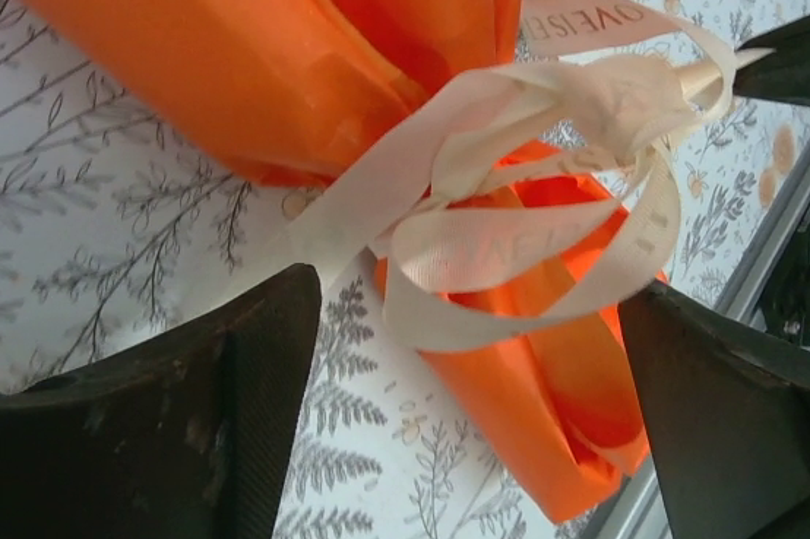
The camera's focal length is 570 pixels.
Measure the gap from the fingertips to the ribbon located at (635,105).

6.0 centimeters.

By how much should the gripper move forward to bring its tips level with the bright orange paper wrap located at (284,0)?

3.1 centimeters.

What's the lateral misalignment of the bright orange paper wrap located at (284,0) relative to the jaws?

4.0 centimeters to the left.

